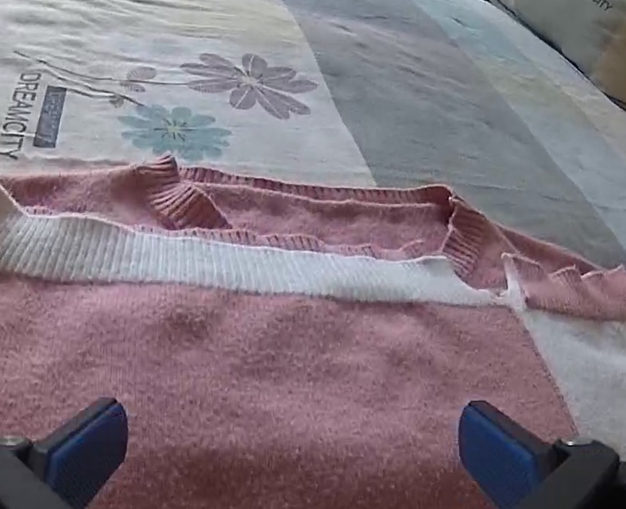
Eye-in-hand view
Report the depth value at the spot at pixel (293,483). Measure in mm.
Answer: 185
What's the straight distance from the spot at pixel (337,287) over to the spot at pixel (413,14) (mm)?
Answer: 593
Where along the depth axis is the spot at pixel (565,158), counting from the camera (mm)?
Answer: 558
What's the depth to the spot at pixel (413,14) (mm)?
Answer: 742
